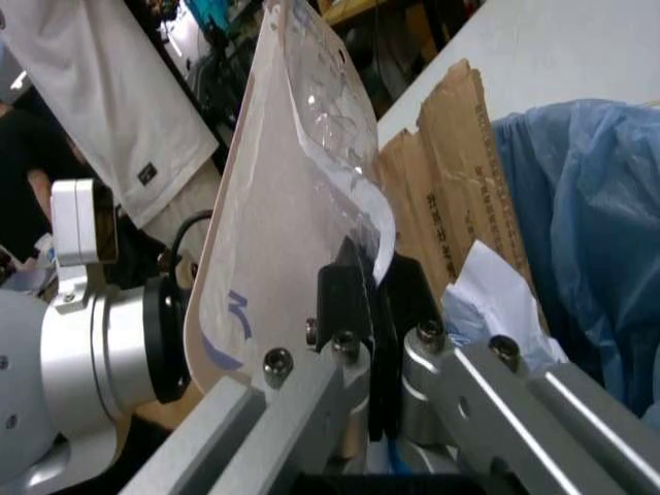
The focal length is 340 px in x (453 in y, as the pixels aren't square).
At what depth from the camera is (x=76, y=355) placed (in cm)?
19.5

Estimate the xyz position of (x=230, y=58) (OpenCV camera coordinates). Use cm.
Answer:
(-92.1, -138.0, 322.9)

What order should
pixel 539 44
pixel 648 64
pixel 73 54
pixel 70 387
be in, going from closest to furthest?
pixel 70 387, pixel 648 64, pixel 539 44, pixel 73 54

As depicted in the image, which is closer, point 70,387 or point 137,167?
point 70,387

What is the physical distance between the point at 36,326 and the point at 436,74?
55.6 cm

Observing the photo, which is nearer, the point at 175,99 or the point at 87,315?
the point at 87,315

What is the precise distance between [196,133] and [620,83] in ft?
3.215

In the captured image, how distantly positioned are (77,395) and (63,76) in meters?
0.948

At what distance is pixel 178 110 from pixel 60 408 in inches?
36.04

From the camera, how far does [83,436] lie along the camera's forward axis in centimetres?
20.5

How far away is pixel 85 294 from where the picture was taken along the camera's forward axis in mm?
200

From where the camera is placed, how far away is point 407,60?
189.1 cm

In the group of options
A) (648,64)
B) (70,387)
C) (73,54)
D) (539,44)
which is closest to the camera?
(70,387)

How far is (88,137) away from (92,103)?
0.244 ft

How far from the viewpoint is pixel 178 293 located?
230mm

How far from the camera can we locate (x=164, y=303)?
0.694ft

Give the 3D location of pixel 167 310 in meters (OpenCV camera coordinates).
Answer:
(-0.100, 0.030, 0.211)

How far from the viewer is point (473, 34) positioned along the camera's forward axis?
0.544 metres

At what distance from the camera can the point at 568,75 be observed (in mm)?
358

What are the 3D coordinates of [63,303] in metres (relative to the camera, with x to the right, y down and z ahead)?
(-0.158, 0.025, 0.199)

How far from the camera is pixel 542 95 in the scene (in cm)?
36.5

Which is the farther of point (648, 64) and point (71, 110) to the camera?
point (71, 110)

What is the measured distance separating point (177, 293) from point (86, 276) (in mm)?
53
